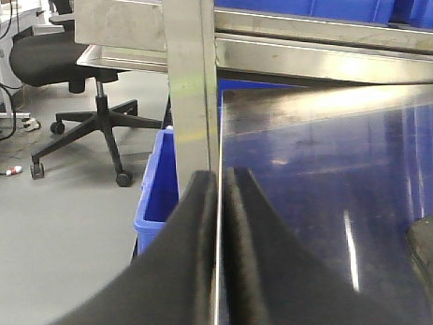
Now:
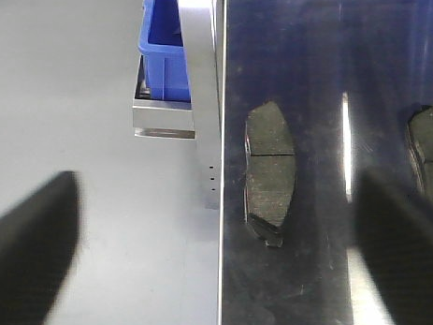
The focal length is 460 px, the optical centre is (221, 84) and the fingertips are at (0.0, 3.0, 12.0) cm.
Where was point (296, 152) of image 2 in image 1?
[297, 259]
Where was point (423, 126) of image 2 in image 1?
[420, 232]
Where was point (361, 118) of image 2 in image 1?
[361, 231]
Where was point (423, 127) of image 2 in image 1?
[421, 233]
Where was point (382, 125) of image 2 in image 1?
[382, 237]
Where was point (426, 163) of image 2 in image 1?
[430, 264]
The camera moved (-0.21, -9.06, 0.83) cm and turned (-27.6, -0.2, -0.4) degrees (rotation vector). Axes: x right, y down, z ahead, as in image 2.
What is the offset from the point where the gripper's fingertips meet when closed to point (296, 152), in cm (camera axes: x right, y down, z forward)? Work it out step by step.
In image 1: (297, 259)
Lens distortion: small
Without the rotation = (297, 259) rotated by (27.6, 0.2, 0.4) degrees = (294, 30)
Disparity in y = 30 − 152 = -122 px
Pixels from centre = 30 − 84 = -54 px
Depth = (focal length × move down − pixels from centre × move ahead) / disparity = (460 × (-9.06) − (-54) × 0.83) / (-122) = (-4167.6 − (-44.82)) / (-122) = -4122.78 / (-122) = 33.8 cm
Right of the camera = (x − centre x) × depth / focal length = (296 − 221) × 33.8 / 460 = 5.5 cm
Down from the camera = (y − centre y) × depth / focal length = (152 − 84) × 33.8 / 460 = 5.0 cm
From the fingertips = (right, down, depth) − fingertips = (5.5, 5.0, 33.8) − (0.0, 3.0, 12.0) = (5.5, 2.0, 21.8) cm
Is that point where the fingertips would close? no
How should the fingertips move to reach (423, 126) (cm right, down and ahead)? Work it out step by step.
In image 1: (420, 232)
Lens distortion: small
Without the rotation = (420, 232) rotated by (27.6, 0.2, 0.4) degrees = (415, 6)
Disparity in y = 6 − 126 = -120 px
Pixels from centre = 6 − 84 = -78 px
Depth = (focal length × move down − pixels from centre × move ahead) / disparity = (460 × (-9.06) − (-78) × 0.83) / (-120) = (-4167.6 − (-64.74)) / (-120) = -4102.86 / (-120) = 34.2 cm
Right of the camera ≈ 14.8 cm
Down from the camera ≈ 3.1 cm
From the fingertips = (right, down, depth) − fingertips = (14.8, 3.1, 34.2) − (0.0, 3.0, 12.0) = (14.8, 0.1, 22.2) cm
Is that point where the fingertips would close? no
